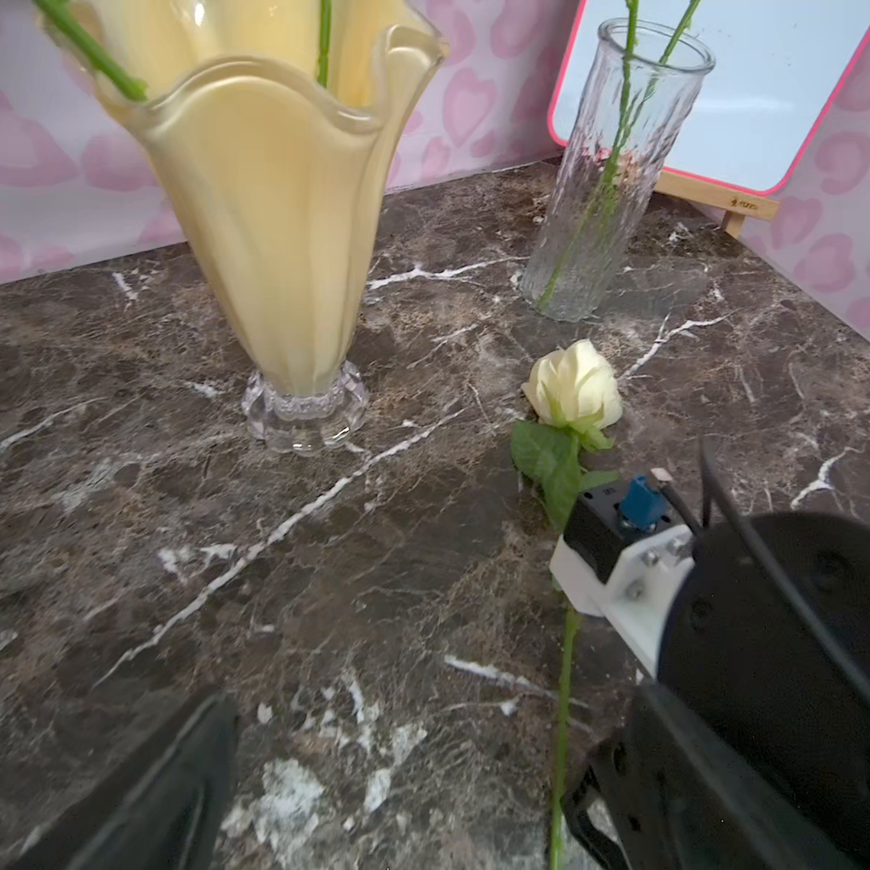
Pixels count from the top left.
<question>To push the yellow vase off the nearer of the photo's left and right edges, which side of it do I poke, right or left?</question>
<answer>right</answer>
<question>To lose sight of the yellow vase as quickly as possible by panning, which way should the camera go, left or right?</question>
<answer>right</answer>
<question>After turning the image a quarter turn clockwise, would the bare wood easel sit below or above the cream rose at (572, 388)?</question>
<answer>below</answer>
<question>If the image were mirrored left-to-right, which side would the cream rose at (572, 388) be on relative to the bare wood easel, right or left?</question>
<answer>right</answer>
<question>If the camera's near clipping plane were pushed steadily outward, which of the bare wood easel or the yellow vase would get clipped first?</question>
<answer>the yellow vase</answer>
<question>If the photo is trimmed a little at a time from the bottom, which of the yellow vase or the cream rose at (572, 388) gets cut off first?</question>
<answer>the cream rose</answer>
